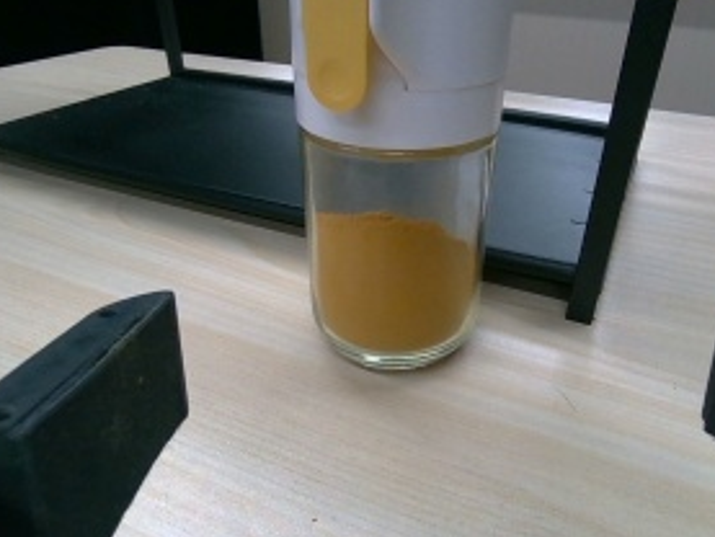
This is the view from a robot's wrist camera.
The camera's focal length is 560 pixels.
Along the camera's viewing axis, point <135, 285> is 28 centimetres out.
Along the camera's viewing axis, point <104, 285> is 28 centimetres out.
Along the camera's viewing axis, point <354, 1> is 14 centimetres out.
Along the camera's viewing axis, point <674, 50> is 125 centimetres out.
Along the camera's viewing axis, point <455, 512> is 17 centimetres out.
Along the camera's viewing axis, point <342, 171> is 18 centimetres out.
